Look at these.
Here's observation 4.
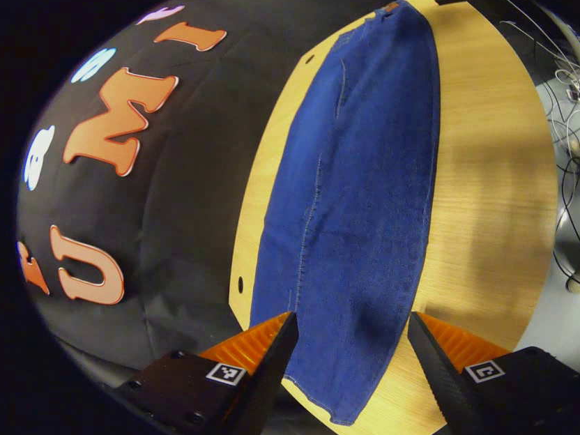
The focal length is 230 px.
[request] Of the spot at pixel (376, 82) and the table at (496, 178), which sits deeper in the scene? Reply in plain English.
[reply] Measured from the camera, the farther of the spot at pixel (376, 82) and the table at (496, 178) is the spot at pixel (376, 82).
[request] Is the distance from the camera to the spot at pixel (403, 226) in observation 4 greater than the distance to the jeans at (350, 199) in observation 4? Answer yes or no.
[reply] No.
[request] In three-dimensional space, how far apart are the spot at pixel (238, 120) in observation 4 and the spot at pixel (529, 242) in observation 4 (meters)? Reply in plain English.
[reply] A straight line from the spot at pixel (238, 120) in observation 4 to the spot at pixel (529, 242) in observation 4 would be 0.869 metres long.
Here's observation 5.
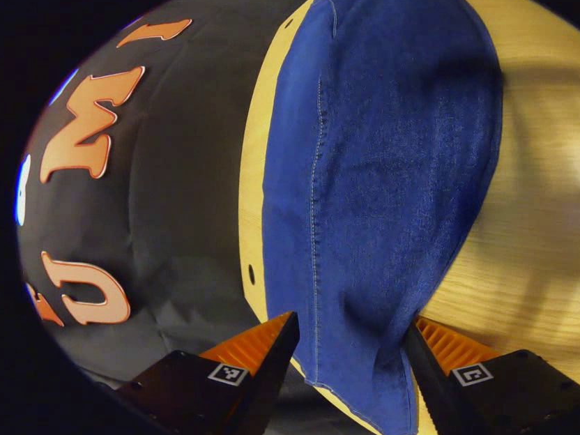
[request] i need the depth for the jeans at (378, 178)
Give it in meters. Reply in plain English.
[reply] The camera depth at the jeans at (378, 178) is 0.147 metres.
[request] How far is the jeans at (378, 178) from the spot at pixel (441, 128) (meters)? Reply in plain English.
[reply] The actual distance between the jeans at (378, 178) and the spot at pixel (441, 128) is close to 0.062 metres.
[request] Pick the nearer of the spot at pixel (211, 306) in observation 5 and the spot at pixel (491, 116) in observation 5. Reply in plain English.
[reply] Comparing how far the spot at pixel (211, 306) in observation 5 and the spot at pixel (491, 116) in observation 5 are from the camera, the nearer is the spot at pixel (491, 116) in observation 5.
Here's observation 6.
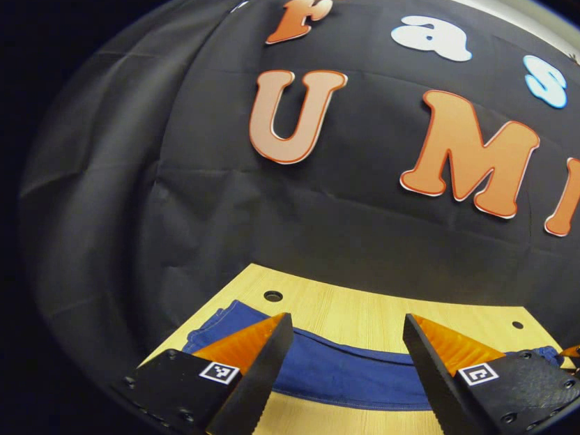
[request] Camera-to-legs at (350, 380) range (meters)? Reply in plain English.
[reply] By my estimate, the legs at (350, 380) are 0.317 metres from the camera.
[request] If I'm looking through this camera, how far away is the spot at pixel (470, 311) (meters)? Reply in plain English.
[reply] Seen from the camera, the spot at pixel (470, 311) lies at a depth of 0.519 metres.
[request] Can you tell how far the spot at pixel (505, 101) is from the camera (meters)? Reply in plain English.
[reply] Looking through the camera, the spot at pixel (505, 101) is about 0.296 metres away.
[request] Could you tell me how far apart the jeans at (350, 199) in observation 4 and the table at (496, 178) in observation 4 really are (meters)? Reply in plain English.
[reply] The distance from the jeans at (350, 199) in observation 4 to the table at (496, 178) in observation 4 is 0.175 metres.
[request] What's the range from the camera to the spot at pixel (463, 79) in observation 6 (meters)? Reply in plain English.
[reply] Measured from the camera, the spot at pixel (463, 79) in observation 6 is 0.334 metres away.
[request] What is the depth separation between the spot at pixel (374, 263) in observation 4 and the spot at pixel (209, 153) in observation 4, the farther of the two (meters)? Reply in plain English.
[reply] Relative to the camera, the spot at pixel (209, 153) in observation 4 is deeper than the spot at pixel (374, 263) in observation 4 by 0.509 metres.
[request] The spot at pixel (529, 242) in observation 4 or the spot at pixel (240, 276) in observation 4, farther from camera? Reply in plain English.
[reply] Of the spot at pixel (529, 242) in observation 4 and the spot at pixel (240, 276) in observation 4, the more remote from the camera is the spot at pixel (240, 276) in observation 4.
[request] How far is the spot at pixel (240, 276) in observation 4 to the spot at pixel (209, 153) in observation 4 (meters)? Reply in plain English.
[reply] Going straight from the spot at pixel (240, 276) in observation 4 to the spot at pixel (209, 153) in observation 4 covers 0.475 metres.
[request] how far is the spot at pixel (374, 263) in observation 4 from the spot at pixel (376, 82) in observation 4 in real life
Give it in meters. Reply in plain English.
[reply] The spot at pixel (374, 263) in observation 4 lies at a distance from the spot at pixel (376, 82) in observation 4 of about 0.297 metres.
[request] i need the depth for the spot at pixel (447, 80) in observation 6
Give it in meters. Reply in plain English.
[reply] Measured from the camera, the spot at pixel (447, 80) in observation 6 is 0.357 metres away.
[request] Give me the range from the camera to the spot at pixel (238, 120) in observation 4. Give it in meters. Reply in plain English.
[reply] The z-distance from the camera to the spot at pixel (238, 120) in observation 4 is 0.750 metres.
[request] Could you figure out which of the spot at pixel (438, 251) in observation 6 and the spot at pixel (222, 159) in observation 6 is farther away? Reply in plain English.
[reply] Of the spot at pixel (438, 251) in observation 6 and the spot at pixel (222, 159) in observation 6, the more remote from the camera is the spot at pixel (222, 159) in observation 6.
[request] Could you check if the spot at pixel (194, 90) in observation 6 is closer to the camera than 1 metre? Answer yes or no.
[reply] Yes.
